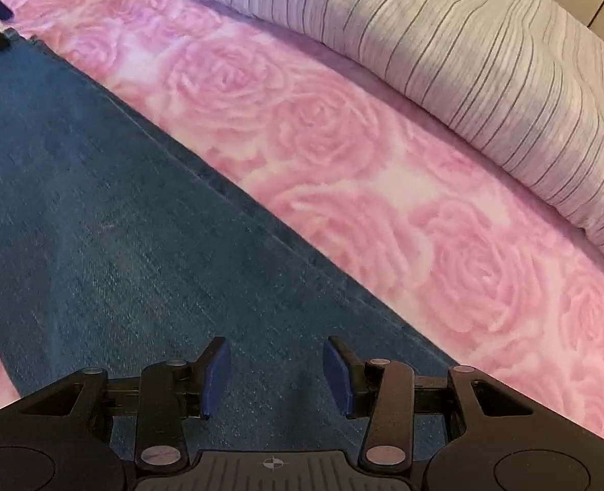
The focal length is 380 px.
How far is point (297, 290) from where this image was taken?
0.734 feet

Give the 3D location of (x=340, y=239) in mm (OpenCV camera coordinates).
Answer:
(25, -4, 251)

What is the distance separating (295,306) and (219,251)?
0.055 m

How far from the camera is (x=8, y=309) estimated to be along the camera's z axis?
0.184m

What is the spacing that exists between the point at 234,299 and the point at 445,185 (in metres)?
0.187

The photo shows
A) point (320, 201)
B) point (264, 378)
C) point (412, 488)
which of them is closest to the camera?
point (412, 488)

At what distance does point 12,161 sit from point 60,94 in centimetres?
7.6

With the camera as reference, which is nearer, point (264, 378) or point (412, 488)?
point (412, 488)

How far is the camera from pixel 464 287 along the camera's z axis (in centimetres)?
25.0

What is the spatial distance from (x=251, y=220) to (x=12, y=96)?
258mm

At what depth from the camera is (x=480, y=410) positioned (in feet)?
0.230

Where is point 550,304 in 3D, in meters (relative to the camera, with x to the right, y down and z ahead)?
(0.198, 0.044, 0.257)

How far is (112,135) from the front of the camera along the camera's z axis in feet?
0.825

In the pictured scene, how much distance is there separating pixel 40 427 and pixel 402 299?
21.5 centimetres

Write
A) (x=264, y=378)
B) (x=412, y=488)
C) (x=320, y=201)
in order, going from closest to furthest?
(x=412, y=488) → (x=264, y=378) → (x=320, y=201)

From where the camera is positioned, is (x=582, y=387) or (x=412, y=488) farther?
(x=582, y=387)

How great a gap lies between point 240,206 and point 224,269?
0.152 feet

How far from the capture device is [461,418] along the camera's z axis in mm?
71

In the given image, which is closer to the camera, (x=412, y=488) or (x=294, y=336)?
(x=412, y=488)

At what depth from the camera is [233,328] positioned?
0.676 ft

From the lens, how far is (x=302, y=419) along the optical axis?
189 millimetres

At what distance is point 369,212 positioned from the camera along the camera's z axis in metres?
0.265

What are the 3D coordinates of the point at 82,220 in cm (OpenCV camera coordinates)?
(-14.0, -1.7, 21.9)
